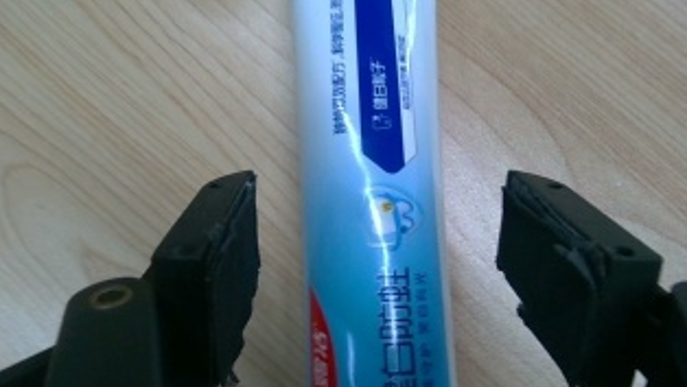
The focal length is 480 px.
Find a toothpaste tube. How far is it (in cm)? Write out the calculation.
Position in the image: (368, 189)
Endpoints: (303, 182), (438, 175)
Apparent size = √((438 - 303)² + (182 - 175)²) = 135 px
Actual size ≈ 3.6 cm
Distance = focal length × actual size / apparent size = 480 × 3.6 / 135 = 12.8 cm
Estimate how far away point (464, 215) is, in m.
0.149
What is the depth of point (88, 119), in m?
0.166
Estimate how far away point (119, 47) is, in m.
0.171
